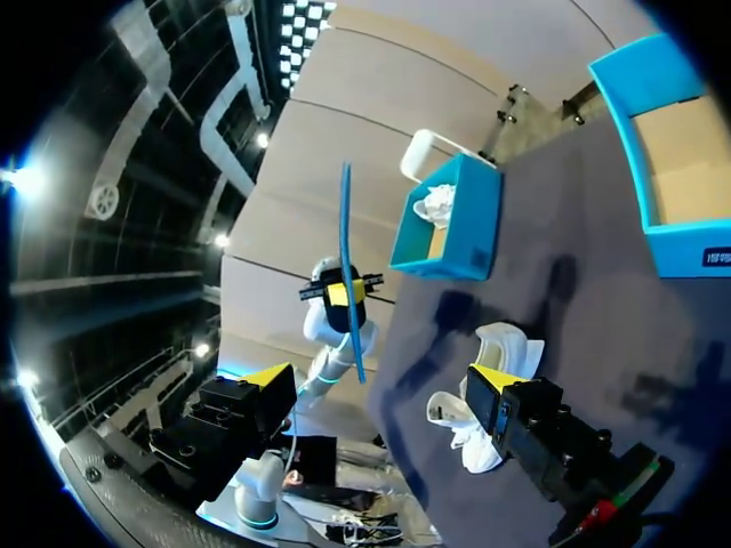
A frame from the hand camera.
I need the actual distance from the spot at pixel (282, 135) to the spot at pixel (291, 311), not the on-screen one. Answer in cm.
roughly 148.0 cm
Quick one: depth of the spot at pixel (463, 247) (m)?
About 0.519 m from the camera.
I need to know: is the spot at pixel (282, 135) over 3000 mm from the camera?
Nope.
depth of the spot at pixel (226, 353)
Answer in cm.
It's about 182.5 cm away.
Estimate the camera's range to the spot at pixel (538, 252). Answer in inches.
About 15.9 in from the camera.
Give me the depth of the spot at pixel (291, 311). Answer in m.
About 1.829 m from the camera.
